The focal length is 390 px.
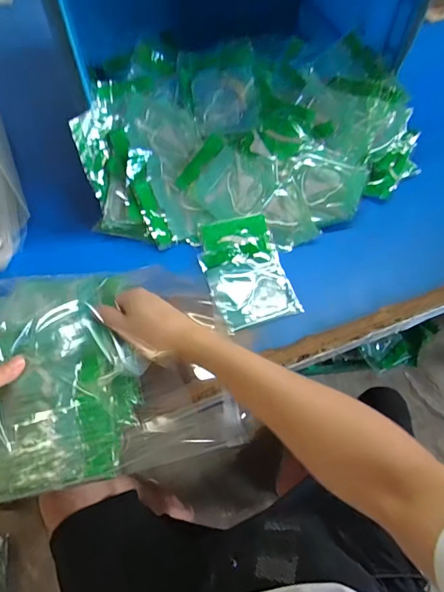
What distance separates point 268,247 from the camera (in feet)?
1.93

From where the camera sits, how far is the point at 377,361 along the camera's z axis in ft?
2.99

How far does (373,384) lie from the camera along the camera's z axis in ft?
4.07

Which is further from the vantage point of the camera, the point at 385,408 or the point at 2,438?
the point at 385,408

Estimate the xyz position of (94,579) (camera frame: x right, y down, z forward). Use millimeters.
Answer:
(-183, 408, 563)

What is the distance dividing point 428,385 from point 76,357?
1.16m

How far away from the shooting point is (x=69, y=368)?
42.1 cm

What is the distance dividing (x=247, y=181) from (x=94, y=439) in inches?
16.87

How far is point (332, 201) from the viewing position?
609mm

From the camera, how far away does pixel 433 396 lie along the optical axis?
4.003 feet

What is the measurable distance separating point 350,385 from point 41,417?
1.03m

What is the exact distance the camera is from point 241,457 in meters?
1.07

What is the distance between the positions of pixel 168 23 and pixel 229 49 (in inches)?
13.66

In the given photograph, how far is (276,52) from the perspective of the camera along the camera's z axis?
0.66 meters

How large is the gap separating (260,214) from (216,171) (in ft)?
0.32

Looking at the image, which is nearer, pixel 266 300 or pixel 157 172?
pixel 266 300

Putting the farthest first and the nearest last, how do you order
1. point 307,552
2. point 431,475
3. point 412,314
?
1. point 412,314
2. point 307,552
3. point 431,475

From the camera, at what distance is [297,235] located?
1.981ft

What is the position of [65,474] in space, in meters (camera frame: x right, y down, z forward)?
(-0.155, 0.177, 0.388)

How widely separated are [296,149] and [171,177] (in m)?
0.20

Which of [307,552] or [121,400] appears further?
[307,552]

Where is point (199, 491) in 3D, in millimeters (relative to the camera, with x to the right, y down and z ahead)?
(-62, 532, 1067)

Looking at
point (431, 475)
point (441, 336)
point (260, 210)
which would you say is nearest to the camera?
point (431, 475)
